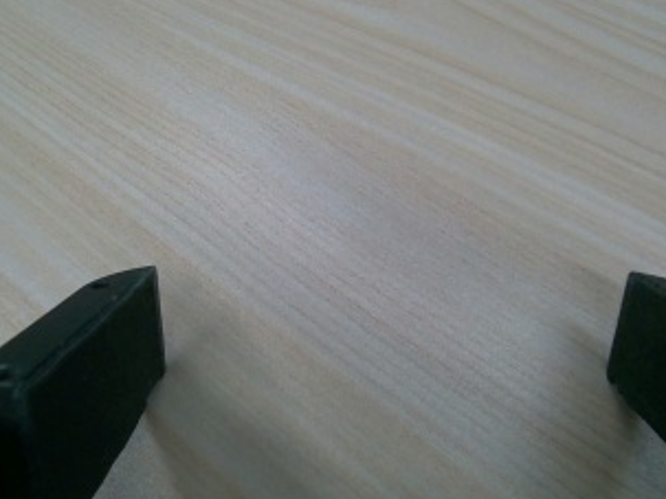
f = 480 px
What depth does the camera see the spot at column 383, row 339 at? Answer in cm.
10.2 centimetres

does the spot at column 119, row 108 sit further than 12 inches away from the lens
Nope

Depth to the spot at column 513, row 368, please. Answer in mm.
99 millimetres

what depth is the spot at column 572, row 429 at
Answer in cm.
9.3 centimetres

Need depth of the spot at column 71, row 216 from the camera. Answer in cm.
11.7 centimetres

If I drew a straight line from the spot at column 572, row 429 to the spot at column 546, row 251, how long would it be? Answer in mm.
39 millimetres

